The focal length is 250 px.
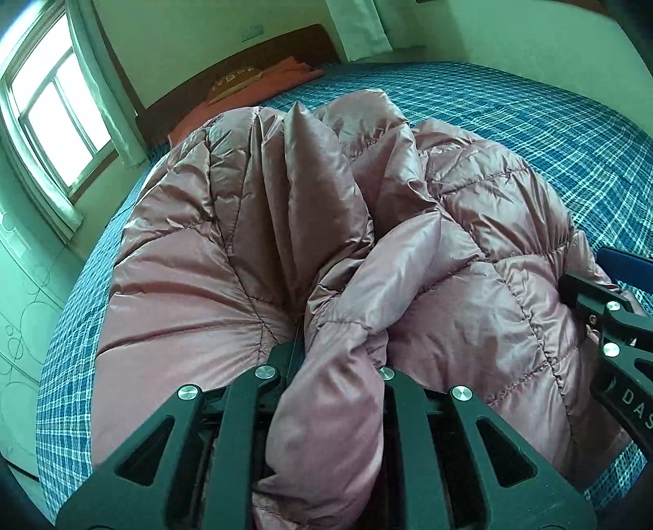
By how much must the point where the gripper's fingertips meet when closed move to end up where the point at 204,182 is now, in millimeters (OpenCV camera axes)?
(-85, -93, 24)

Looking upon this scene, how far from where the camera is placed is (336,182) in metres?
0.12

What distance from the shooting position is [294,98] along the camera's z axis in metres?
0.74

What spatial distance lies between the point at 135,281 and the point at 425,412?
0.16 meters

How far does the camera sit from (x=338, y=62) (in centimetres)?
131.8

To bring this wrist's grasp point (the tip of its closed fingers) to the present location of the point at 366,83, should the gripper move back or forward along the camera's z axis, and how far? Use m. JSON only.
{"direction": "forward", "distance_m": 0.433}

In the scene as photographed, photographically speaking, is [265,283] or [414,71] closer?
[265,283]

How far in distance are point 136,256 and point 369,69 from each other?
1032mm

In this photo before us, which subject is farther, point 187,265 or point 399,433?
point 187,265

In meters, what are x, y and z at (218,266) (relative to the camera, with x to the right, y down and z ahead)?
(-0.066, 0.001, 0.144)

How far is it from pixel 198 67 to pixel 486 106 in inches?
68.38

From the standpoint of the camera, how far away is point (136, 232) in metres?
0.14

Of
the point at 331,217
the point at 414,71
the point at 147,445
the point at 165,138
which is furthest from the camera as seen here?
the point at 165,138

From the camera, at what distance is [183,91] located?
1.14 meters

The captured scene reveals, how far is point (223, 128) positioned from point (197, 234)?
0.297ft

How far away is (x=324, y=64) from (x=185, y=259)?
5.875 ft

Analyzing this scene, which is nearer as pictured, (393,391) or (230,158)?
(393,391)

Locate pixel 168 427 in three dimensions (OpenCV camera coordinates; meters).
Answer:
(-0.041, 0.042, 0.046)

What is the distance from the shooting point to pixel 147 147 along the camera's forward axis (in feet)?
4.02

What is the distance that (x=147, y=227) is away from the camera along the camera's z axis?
0.456 feet

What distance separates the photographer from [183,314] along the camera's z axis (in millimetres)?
120

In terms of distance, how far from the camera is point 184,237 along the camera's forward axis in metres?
0.14

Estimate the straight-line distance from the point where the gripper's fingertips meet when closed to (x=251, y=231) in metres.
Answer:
0.07

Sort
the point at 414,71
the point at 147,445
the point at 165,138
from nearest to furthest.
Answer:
the point at 147,445
the point at 414,71
the point at 165,138

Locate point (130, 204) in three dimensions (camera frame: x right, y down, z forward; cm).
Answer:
(-70.1, -22.0, 68.3)

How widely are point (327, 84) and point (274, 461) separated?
993mm

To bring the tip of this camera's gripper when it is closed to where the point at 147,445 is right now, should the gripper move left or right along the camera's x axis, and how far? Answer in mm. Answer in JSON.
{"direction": "left", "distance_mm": 44}
